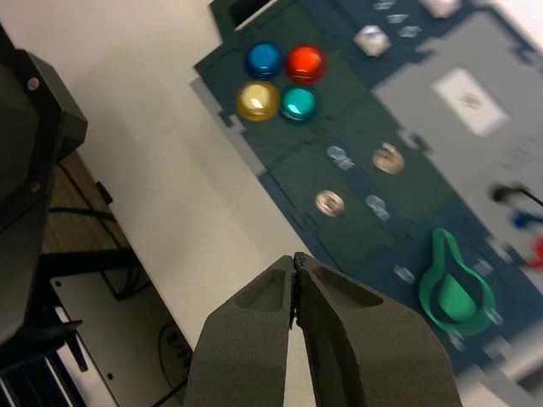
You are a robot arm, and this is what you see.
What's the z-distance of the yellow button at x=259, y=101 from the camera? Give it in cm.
28 cm.
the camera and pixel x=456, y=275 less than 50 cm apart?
Yes.
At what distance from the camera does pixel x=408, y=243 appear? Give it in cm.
26 cm.
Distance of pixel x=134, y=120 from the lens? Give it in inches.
16 in.
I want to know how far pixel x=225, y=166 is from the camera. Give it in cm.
38 cm.
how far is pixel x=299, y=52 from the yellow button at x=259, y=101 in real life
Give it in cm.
5 cm.
